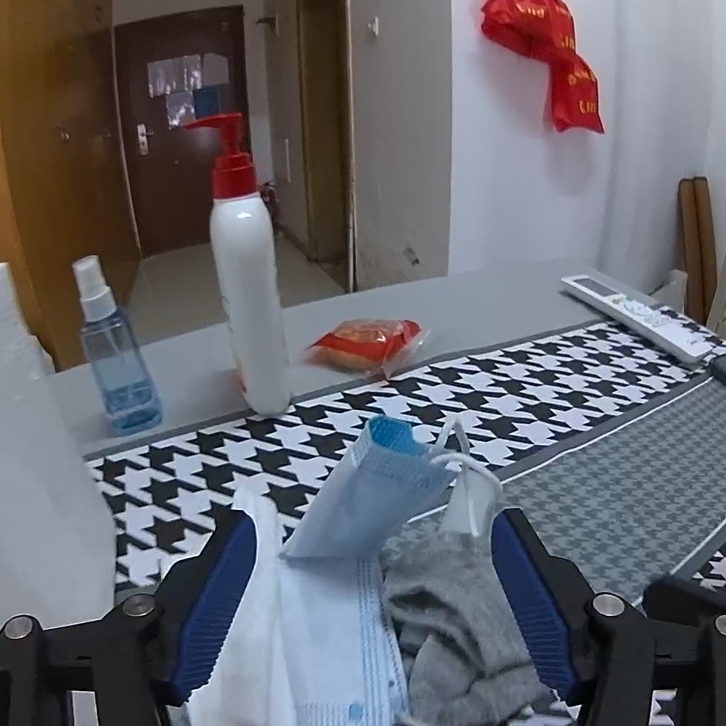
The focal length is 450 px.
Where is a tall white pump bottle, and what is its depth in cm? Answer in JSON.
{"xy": [242, 227], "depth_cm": 23.5}
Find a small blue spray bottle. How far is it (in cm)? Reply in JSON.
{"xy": [133, 406], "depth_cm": 28.6}
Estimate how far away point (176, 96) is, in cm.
262.2
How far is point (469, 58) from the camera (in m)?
0.995
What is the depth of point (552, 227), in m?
1.440
